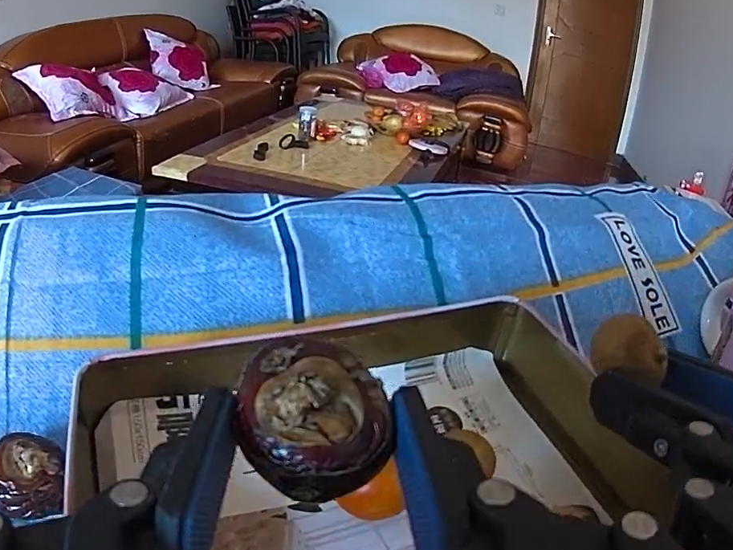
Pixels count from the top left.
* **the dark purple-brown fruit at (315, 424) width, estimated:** 3.9 cm
